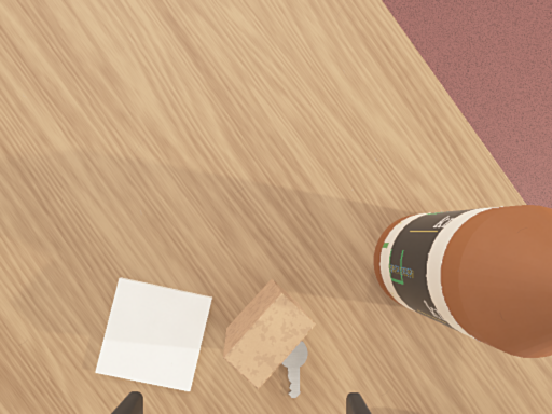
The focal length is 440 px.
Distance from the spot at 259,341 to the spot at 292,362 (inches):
3.1 inches
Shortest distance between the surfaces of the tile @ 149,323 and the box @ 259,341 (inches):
0.6 inches
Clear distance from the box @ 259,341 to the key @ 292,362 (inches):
0.4 inches
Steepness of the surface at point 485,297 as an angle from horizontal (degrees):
59 degrees
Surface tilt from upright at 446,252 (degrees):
0 degrees
